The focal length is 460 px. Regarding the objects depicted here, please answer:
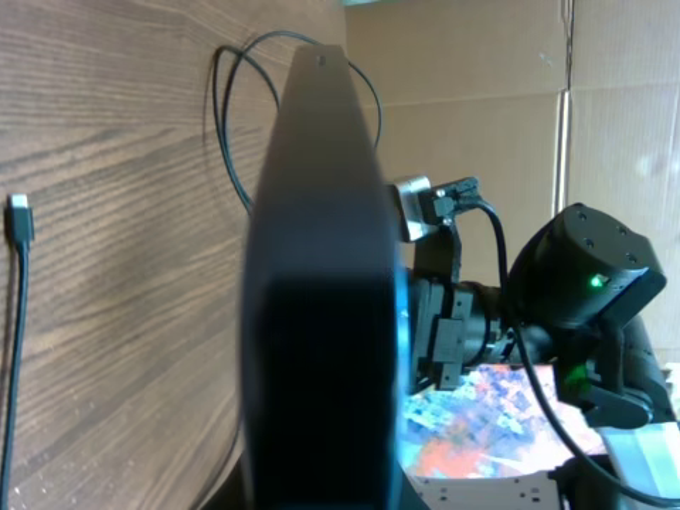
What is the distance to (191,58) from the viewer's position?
1.427 ft

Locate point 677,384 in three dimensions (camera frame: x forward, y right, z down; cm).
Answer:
(101.9, 74.0, 28.4)

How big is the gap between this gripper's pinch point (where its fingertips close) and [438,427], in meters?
1.20

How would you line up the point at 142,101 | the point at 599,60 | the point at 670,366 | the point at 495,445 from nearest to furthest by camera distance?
the point at 142,101 < the point at 599,60 < the point at 670,366 < the point at 495,445

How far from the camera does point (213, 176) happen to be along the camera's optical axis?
471 millimetres

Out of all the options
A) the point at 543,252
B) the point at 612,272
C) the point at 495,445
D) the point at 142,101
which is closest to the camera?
the point at 612,272

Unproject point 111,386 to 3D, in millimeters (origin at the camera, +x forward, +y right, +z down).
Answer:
(332, -168, 96)

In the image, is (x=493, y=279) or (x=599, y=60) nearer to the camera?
(x=599, y=60)

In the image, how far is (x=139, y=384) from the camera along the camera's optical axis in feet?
1.19

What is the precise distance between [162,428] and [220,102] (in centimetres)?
32.5

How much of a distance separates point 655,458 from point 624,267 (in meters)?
0.19

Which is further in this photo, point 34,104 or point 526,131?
point 526,131

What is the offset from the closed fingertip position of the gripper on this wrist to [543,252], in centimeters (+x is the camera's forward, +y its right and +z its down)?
(20.3, 13.4, -3.5)

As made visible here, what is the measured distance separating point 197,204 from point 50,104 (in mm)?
173

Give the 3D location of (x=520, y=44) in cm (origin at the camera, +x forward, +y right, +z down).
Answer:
(91.6, 35.7, -41.6)

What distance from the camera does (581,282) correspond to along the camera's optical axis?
28.3cm

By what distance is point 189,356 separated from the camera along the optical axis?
1.403ft

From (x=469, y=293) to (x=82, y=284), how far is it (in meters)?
0.26

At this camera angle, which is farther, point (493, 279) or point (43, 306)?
point (493, 279)

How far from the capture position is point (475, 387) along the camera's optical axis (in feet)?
3.77

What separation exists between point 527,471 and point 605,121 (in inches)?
33.58

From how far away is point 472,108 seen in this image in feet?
3.18

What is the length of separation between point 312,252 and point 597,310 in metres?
0.30

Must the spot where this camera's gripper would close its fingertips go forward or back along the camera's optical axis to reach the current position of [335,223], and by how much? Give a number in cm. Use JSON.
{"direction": "back", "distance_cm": 4.2}

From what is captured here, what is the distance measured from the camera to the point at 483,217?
102.2 centimetres

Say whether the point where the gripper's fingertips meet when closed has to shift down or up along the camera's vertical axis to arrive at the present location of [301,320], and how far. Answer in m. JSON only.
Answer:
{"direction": "up", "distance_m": 0.027}

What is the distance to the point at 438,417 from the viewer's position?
46.75 inches
